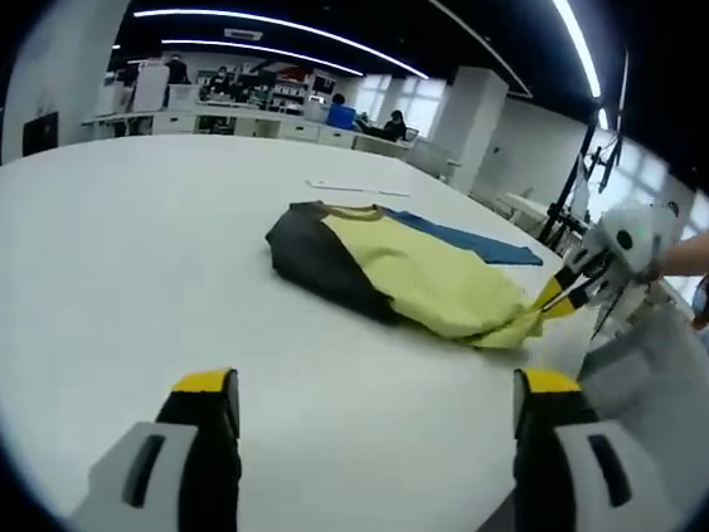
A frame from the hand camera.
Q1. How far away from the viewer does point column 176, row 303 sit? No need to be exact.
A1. 0.2m

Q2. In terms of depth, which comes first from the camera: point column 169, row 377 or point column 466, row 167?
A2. point column 169, row 377

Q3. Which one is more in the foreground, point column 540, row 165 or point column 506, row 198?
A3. point column 506, row 198

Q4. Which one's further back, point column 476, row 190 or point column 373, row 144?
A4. point column 476, row 190

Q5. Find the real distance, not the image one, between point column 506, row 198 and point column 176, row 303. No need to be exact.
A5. 2.7m

